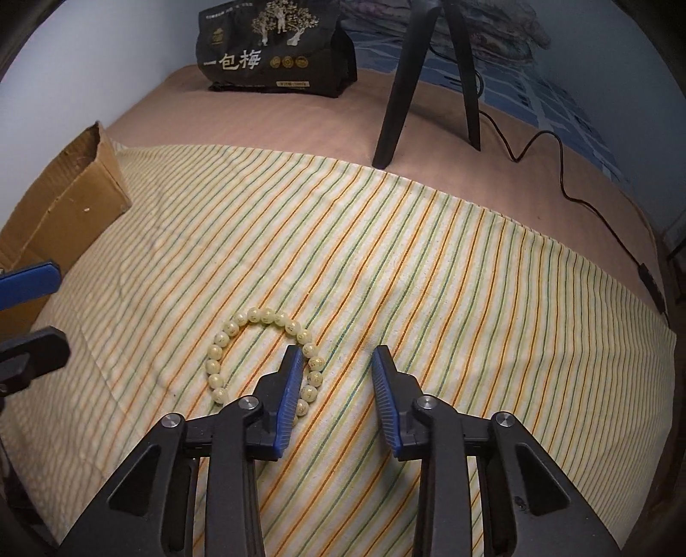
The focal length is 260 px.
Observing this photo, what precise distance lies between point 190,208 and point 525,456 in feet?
0.746

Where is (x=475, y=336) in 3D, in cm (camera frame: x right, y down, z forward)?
(7.2, 2.8, 12.3)

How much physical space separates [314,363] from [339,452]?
4.4 centimetres

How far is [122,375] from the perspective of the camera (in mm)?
112

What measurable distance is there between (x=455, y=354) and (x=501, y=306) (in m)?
0.042

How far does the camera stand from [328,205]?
0.537 feet

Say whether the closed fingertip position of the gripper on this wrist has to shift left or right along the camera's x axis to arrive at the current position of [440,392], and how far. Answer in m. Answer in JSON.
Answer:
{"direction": "right", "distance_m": 0.047}

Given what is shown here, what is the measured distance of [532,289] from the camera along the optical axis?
13.5 cm

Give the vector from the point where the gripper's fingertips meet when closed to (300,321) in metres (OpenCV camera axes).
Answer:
(-0.020, -0.018, 0.001)

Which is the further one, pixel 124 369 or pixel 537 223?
pixel 537 223

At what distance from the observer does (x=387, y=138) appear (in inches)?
7.18

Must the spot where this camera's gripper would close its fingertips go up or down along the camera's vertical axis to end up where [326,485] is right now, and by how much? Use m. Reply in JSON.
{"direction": "down", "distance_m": 0.053}

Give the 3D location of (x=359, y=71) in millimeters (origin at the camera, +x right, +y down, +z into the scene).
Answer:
(32, -323, 302)

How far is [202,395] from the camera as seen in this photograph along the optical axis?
111 mm

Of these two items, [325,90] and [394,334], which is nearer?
[394,334]

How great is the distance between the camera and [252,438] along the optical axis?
64 mm

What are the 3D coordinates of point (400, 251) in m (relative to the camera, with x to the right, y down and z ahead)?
(0.036, -0.019, 0.147)

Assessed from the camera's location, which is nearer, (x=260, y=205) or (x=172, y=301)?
(x=172, y=301)

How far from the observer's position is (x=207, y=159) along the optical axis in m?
0.197

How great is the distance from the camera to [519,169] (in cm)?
19.8

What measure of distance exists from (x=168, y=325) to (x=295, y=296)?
7.7 cm

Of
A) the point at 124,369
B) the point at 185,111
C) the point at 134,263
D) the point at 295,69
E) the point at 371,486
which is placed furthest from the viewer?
the point at 185,111

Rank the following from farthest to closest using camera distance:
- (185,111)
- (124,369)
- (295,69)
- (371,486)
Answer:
(185,111), (295,69), (124,369), (371,486)

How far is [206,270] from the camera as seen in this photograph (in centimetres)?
14.4

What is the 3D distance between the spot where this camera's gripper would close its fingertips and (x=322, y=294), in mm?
33

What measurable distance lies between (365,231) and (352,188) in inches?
1.54

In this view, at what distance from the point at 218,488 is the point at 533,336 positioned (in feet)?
0.529
